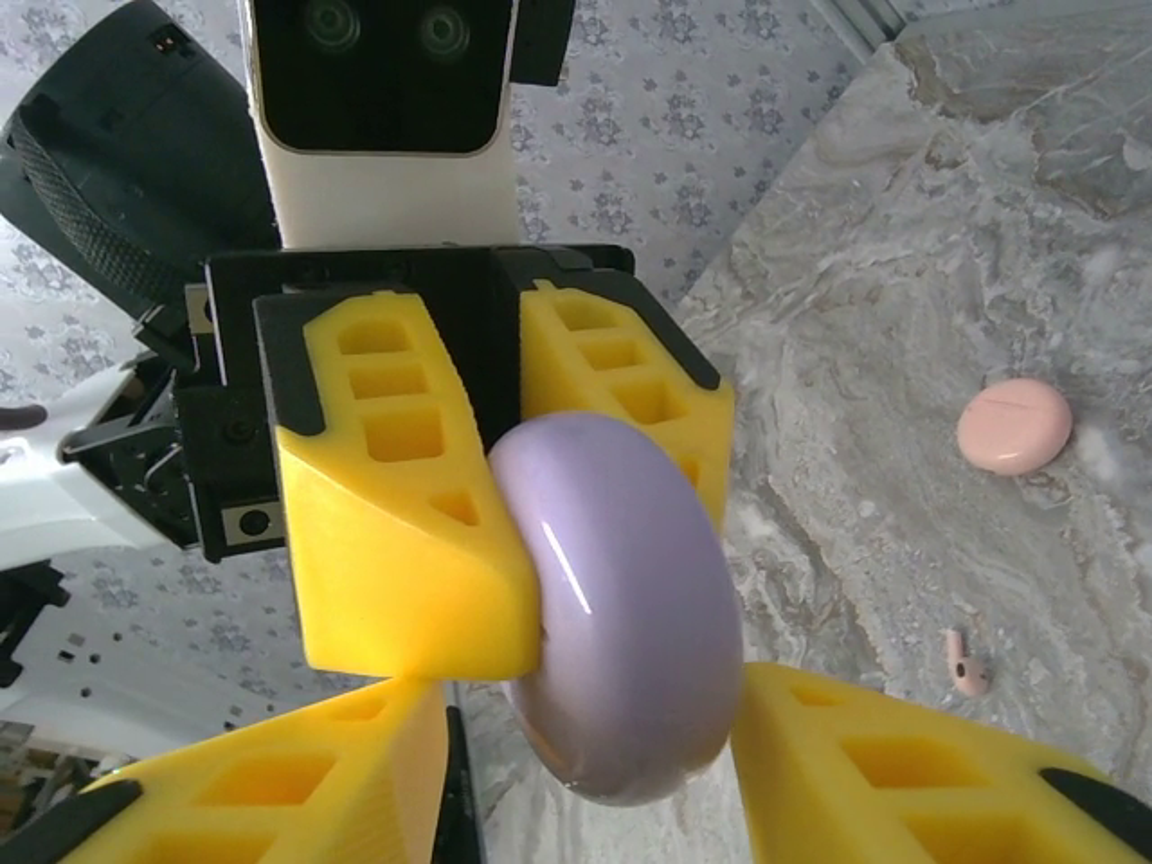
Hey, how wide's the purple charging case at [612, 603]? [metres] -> 0.020 metres
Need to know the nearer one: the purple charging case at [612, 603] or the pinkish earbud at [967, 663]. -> the purple charging case
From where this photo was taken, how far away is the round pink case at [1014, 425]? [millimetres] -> 328 millimetres
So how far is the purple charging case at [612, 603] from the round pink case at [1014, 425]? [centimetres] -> 32.8 centimetres
